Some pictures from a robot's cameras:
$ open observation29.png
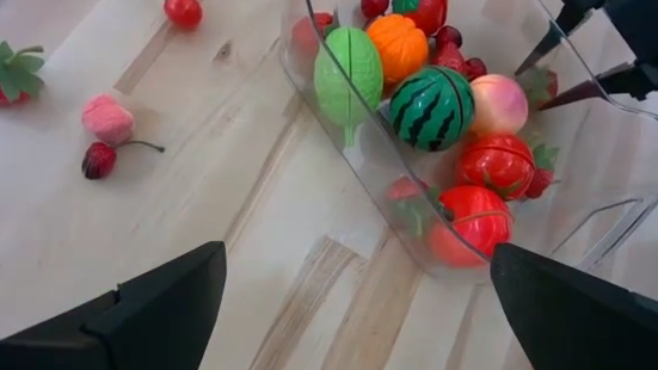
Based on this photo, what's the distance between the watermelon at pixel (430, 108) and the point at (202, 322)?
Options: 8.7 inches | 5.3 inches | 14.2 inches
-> 8.7 inches
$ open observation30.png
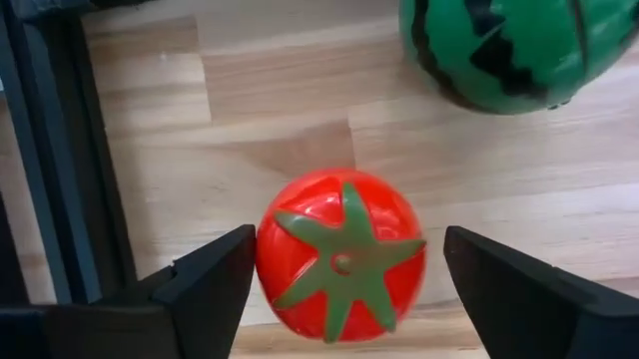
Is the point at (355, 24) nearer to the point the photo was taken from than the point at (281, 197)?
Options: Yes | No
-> No
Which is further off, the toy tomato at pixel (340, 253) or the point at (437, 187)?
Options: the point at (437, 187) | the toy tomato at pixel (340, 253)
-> the point at (437, 187)
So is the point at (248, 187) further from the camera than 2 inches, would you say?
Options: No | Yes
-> Yes
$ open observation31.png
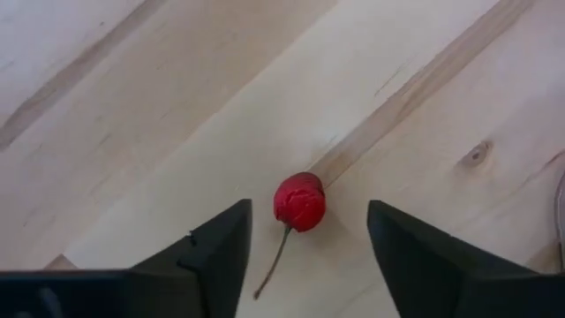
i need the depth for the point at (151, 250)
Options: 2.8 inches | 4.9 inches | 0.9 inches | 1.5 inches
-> 4.9 inches
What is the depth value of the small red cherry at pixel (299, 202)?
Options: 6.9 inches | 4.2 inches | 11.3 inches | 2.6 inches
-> 4.2 inches
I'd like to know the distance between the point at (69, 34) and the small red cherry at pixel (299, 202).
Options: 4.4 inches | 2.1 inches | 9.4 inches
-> 4.4 inches
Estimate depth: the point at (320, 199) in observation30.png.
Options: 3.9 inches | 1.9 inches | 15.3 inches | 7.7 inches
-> 3.9 inches
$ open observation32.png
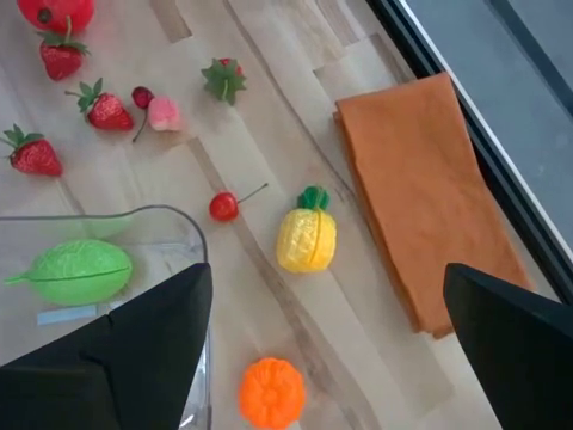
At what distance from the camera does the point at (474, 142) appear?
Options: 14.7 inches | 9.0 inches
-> 14.7 inches
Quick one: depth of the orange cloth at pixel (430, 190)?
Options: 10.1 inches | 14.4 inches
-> 14.4 inches
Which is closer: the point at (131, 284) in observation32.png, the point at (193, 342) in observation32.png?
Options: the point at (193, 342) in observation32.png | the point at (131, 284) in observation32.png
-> the point at (193, 342) in observation32.png
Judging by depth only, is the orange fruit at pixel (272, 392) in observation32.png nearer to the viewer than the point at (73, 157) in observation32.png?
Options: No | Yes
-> Yes
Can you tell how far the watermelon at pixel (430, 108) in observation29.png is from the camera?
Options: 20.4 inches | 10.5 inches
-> 10.5 inches
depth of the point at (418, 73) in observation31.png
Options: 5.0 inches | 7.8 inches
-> 5.0 inches
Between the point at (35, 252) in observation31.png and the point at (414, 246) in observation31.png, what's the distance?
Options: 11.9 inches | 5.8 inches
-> 5.8 inches
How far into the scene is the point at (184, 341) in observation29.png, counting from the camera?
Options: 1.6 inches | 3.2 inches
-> 3.2 inches
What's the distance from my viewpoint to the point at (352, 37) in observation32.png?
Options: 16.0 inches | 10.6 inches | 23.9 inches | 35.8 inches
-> 16.0 inches
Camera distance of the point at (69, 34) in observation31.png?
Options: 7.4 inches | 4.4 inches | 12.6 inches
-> 4.4 inches
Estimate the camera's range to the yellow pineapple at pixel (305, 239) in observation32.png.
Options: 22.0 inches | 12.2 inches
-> 12.2 inches
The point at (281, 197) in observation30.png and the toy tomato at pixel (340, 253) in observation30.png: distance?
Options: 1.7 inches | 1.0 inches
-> 1.0 inches
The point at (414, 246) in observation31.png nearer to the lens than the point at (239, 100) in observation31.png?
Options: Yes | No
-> Yes
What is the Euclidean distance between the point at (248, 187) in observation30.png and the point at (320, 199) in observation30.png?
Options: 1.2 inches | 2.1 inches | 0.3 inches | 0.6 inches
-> 2.1 inches
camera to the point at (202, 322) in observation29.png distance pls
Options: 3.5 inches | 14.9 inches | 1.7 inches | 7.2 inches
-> 3.5 inches
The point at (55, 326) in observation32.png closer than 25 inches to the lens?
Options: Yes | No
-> Yes
